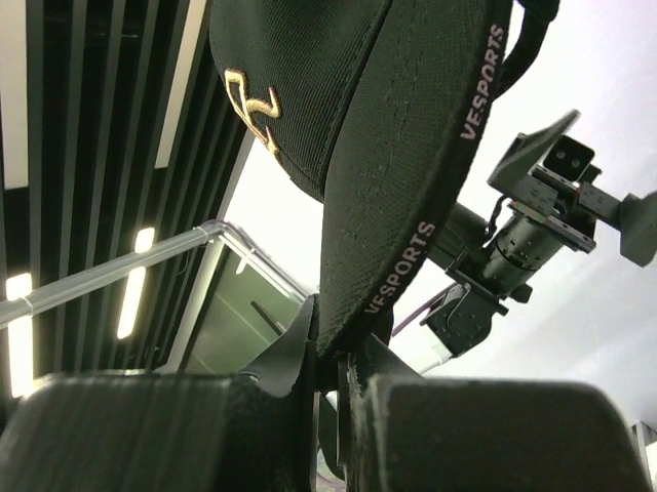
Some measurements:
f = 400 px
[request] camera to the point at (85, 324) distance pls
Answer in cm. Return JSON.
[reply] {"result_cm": 281}
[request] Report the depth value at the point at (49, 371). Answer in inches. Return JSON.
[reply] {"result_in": 109}
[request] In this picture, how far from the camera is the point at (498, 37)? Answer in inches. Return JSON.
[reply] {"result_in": 3}
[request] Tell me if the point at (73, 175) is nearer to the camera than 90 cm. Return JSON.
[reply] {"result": false}
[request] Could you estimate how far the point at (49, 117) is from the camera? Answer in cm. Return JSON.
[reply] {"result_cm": 172}
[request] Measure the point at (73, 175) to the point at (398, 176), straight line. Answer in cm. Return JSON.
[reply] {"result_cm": 227}
